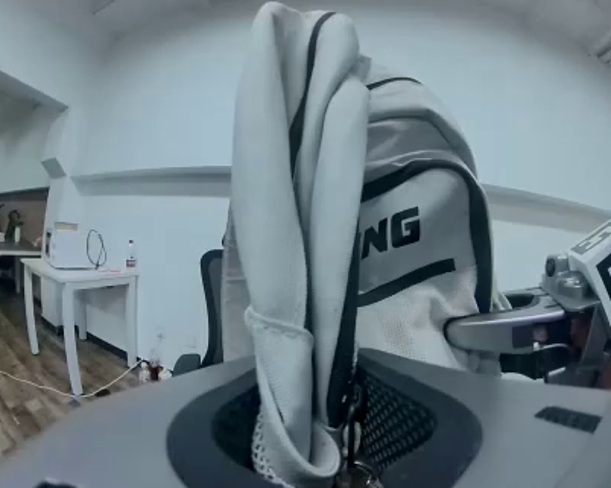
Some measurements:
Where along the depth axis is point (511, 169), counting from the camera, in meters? 0.959 meters
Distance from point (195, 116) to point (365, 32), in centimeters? 123.0 centimeters
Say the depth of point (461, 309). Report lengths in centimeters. 18.9 centimeters
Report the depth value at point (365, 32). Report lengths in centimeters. 112.6 centimeters
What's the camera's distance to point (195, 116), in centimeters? 129.5 centimeters
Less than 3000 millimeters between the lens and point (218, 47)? yes
